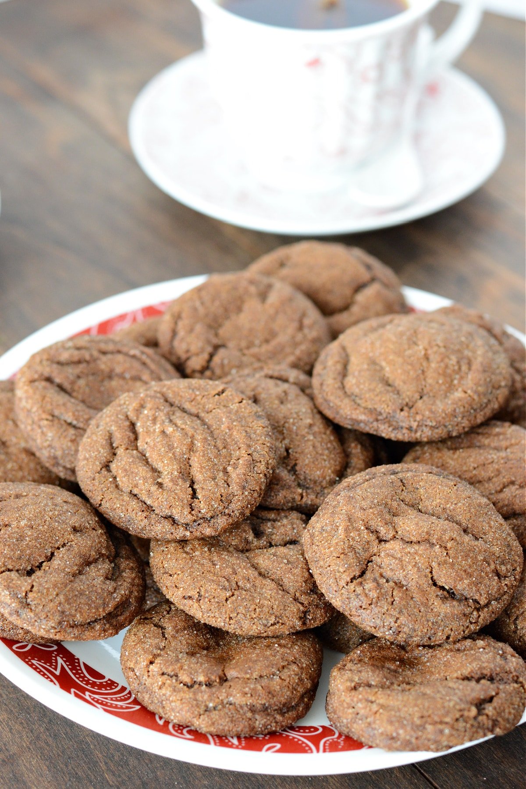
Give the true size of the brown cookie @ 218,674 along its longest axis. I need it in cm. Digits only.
5.7
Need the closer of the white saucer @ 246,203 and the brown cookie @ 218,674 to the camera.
brown cookie
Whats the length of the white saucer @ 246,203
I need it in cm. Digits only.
16.1
